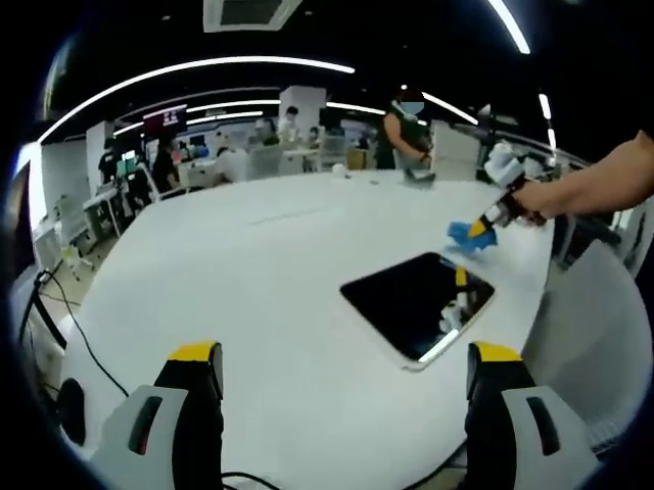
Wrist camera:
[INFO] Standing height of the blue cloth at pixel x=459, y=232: 2.7 inches.
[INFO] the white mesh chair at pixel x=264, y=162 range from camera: 74.0 inches.
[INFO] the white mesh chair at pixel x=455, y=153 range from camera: 49.3 inches.
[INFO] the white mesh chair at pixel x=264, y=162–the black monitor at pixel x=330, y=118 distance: 106.3 inches.
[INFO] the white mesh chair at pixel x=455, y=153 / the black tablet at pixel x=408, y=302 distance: 55.7 inches.
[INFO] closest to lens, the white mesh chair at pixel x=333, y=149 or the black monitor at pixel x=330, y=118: The white mesh chair.
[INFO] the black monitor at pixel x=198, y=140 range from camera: 162.6 inches.
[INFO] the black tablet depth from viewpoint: 11.2 inches.
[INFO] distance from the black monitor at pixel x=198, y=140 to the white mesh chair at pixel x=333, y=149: 152.3 inches.
